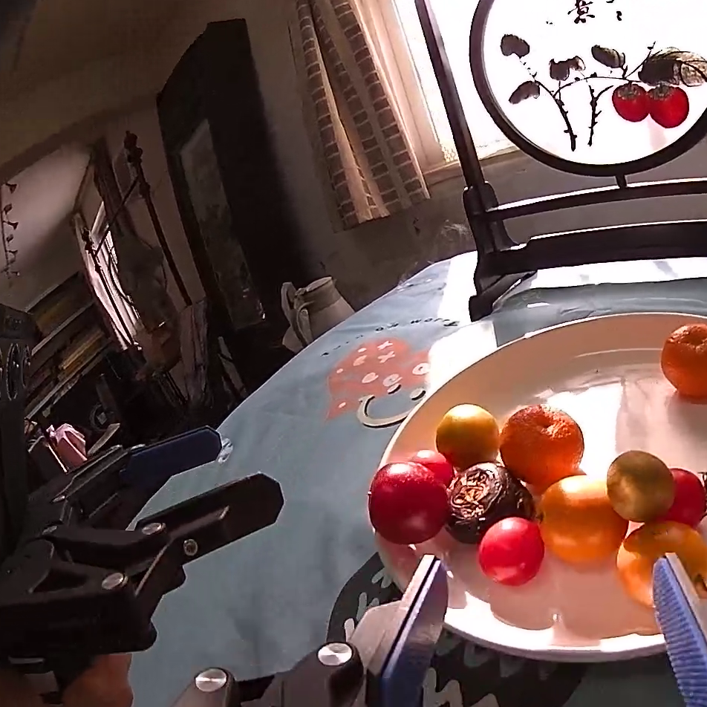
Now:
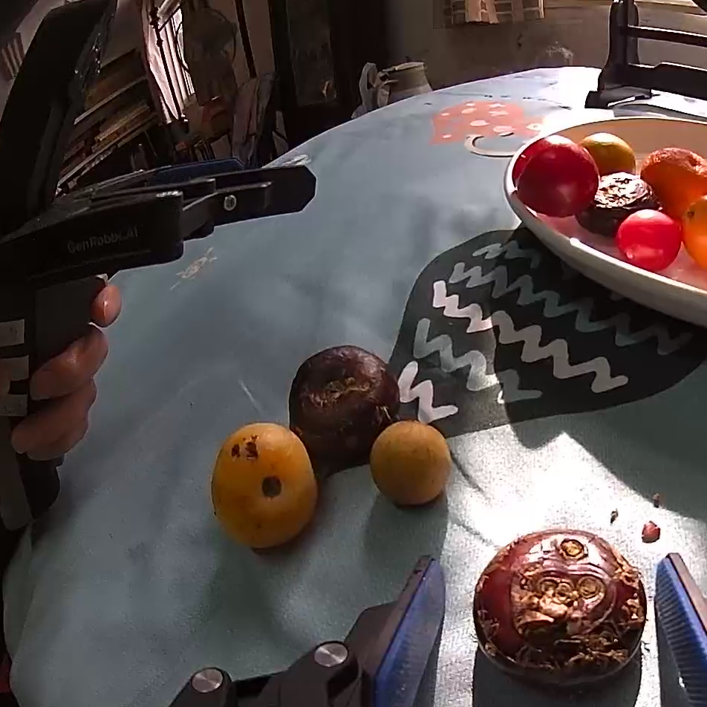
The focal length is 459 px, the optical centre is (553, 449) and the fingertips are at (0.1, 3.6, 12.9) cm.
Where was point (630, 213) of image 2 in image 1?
[487, 526]
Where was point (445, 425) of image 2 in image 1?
out of view
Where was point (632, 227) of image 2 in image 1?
[489, 548]
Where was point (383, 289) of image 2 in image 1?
[304, 631]
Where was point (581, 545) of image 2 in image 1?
out of view
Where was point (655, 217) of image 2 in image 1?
[511, 526]
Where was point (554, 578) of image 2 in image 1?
out of view
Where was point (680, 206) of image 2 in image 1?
[538, 493]
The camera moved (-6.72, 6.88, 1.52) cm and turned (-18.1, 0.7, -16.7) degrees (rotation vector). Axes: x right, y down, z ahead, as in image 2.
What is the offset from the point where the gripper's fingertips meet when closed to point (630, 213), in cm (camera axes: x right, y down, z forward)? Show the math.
Match in image 1: (487, 526)
Lens distortion: noticeable, but triangulation still works here
Corrected for the turn = (487, 526) rotated by (18.1, -0.7, 16.7) degrees = (483, 359)
Disparity in x = 483 − 630 = -147 px
Pixels from centre = 483 − 553 = -70 px
Depth = (focal length × move right − pixels from centre × move ahead) / disparity = (459 × (-6.72) − (-70) × 1.52) / (-147) = (-3084.48 − (-106.4)) / (-147) = -2978.08 / (-147) = 20.3 cm
Right of the camera ≈ 3.8 cm
Down from the camera ≈ -11.7 cm
From the fingertips = (right, down, depth) − fingertips = (3.8, -11.7, 20.3) − (0.1, 3.6, 12.9) = (3.7, -15.3, 7.4) cm
Between the fingers? no
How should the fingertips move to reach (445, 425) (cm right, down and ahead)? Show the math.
Match in image 1: out of view, so can't triangulate
Depth ≈ 15.8 cm
Right of the camera = (x − centre x) × depth / focal length = (445 − 553) × 15.8 / 459 = -3.7 cm
Down from the camera = (y − centre y) × depth / focal length = (425 − 449) × 15.8 / 459 = -0.8 cm
From the fingertips = (right, down, depth) − fingertips = (-3.7, -0.8, 15.8) − (0.1, 3.6, 12.9) = (-3.8, -4.4, 2.9) cm
Between the fingers? no
